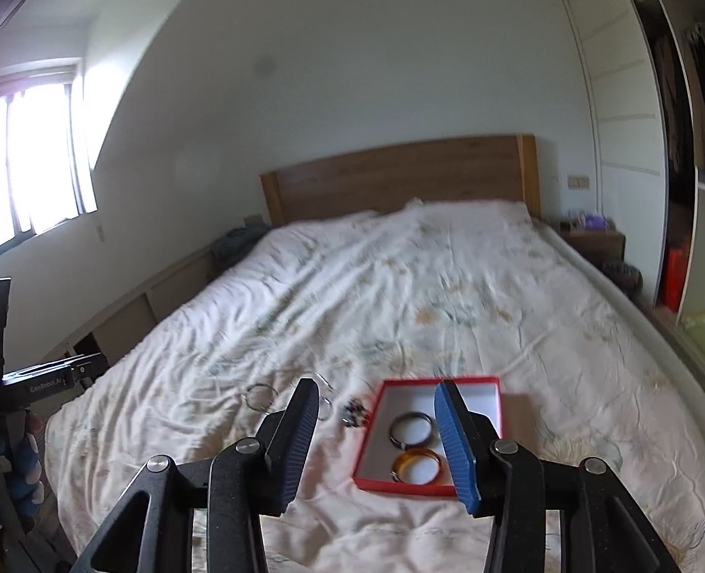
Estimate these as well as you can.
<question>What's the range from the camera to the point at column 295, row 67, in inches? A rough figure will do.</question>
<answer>70 inches</answer>
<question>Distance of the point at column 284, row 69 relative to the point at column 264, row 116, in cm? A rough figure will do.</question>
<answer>38 centimetres</answer>
